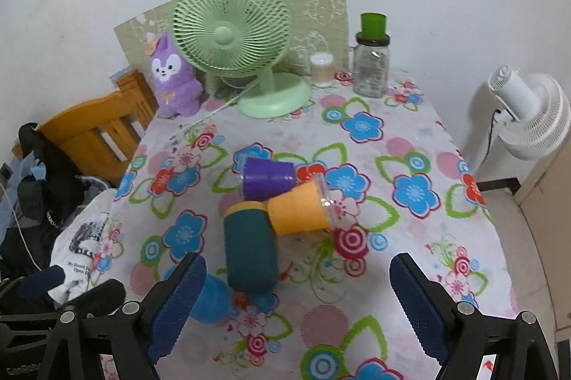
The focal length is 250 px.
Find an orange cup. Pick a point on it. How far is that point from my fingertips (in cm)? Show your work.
Where the fingertips would meet: at (299, 256), depth: about 12.9 cm
Orange cup: at (304, 209), depth: about 30.9 cm
Ahead = object depth - fingertip depth = 30.9 - 12.9 = 18.0 cm
Right of the fingertips: about 0.8 cm
Down from the fingertips: about -0.9 cm
Total distance = sqrt(ahead^2 + right^2 + down^2) = sqrt(18.0^2 + 0.8^2 + (-0.9)^2) = 18.0 cm
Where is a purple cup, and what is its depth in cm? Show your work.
Position in the image: (266, 179)
Edge pixels: (242, 178), (296, 182)
Size in the image = sqrt((296 - 242)^2 + (182 - 178)^2) = 54 px
True size: about 7.6 cm
Depth = focal length * true size / size in the image = 250 * 7.6 / 54 = 35.2 cm
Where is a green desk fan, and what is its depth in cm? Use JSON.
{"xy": [230, 16], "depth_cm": 30.6}
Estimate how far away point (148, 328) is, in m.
0.063
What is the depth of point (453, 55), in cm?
55.1
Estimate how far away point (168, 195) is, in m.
0.433
